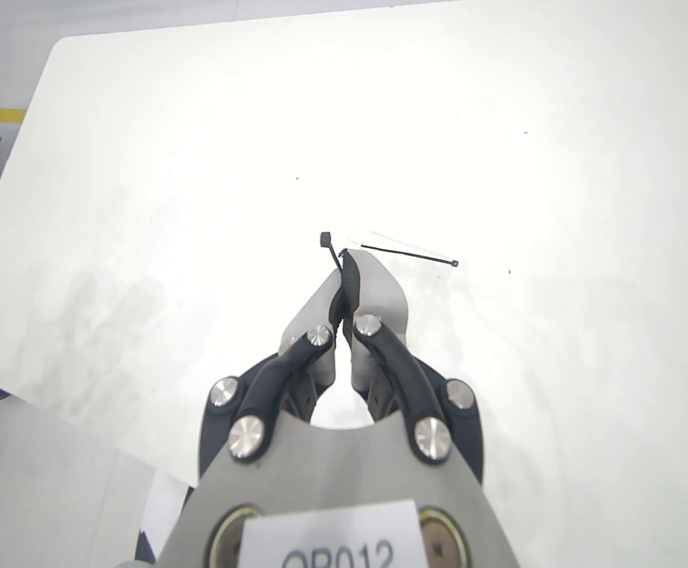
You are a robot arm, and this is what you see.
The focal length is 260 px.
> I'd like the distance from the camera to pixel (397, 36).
About 0.274 m.
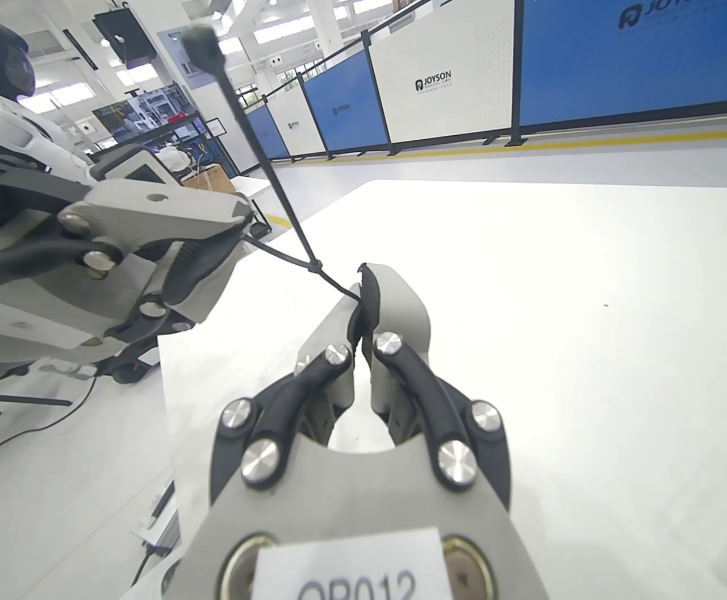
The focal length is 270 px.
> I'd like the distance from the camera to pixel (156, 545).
About 0.806 m.
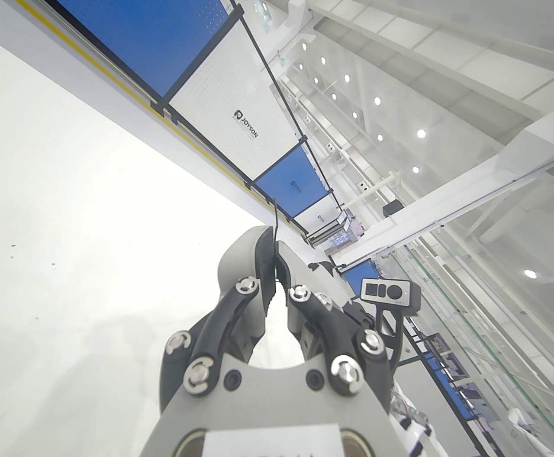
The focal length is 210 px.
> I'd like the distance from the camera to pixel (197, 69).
About 1.682 m.
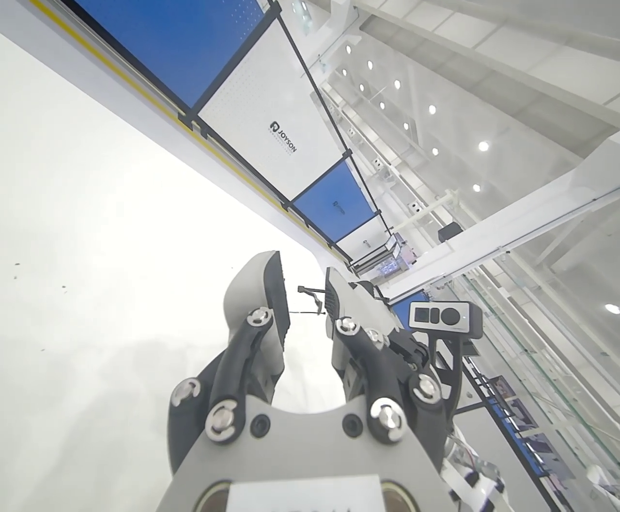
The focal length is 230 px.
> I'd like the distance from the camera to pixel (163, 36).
About 1.427 m.
